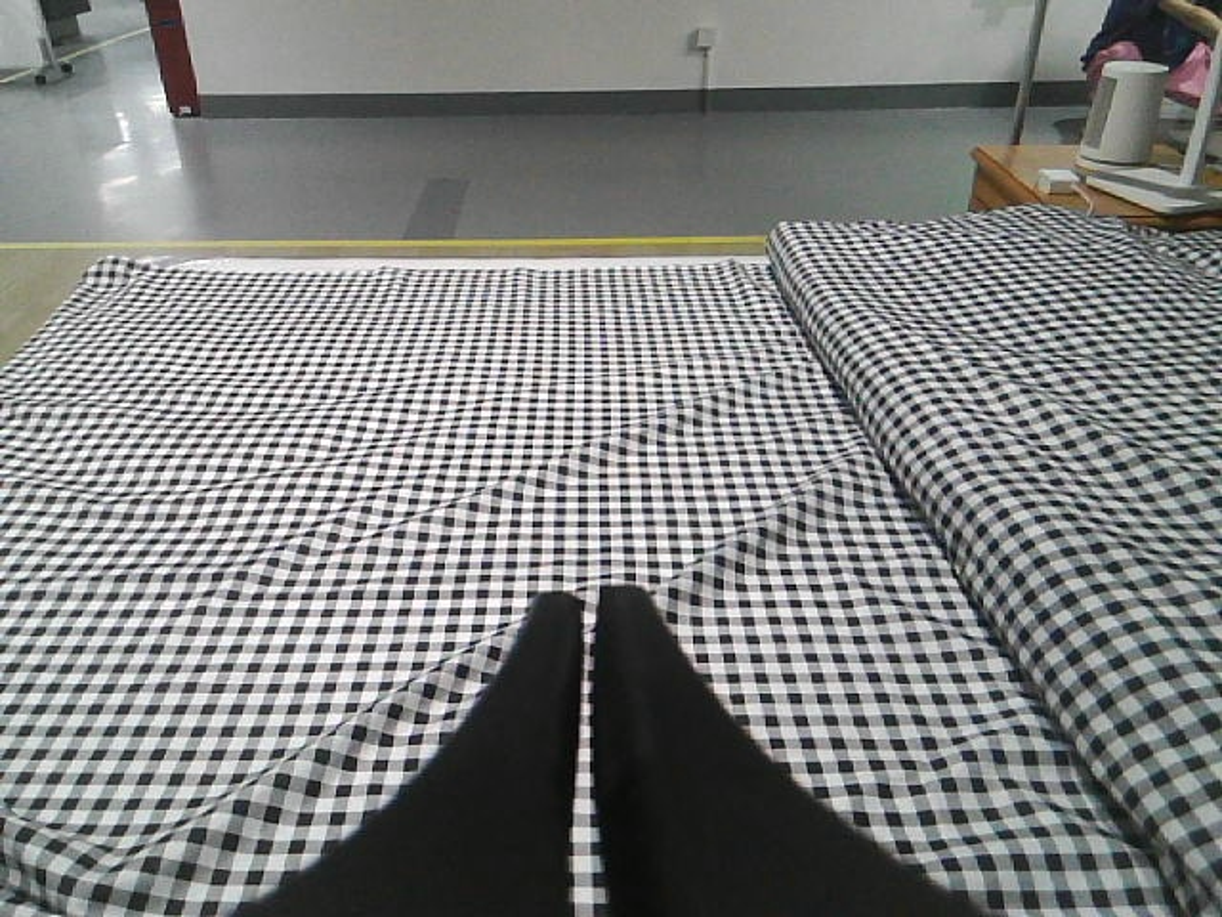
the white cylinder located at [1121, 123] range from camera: 71.5 inches
